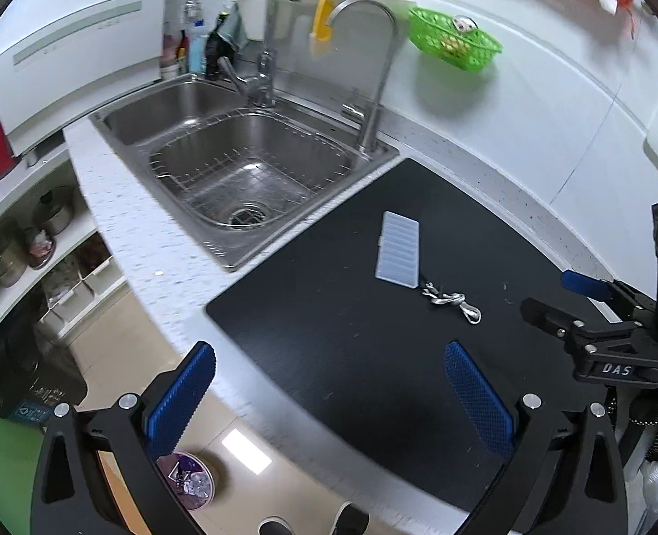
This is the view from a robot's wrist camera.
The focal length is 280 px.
- the white ribbed plastic tray depth: 0.322 metres
- small purple trash bin position in the image: 189,479
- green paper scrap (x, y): no green paper scrap in this image
